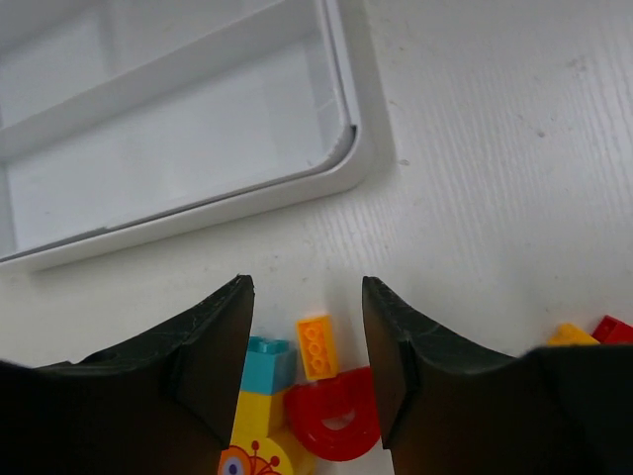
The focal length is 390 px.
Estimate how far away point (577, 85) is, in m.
0.174
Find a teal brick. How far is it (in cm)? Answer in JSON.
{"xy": [269, 361], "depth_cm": 18.5}
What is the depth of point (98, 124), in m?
0.247
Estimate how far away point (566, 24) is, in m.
0.176
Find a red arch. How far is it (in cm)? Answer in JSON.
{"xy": [336, 421], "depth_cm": 19.5}
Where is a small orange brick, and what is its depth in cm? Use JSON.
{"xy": [315, 346], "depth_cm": 20.0}
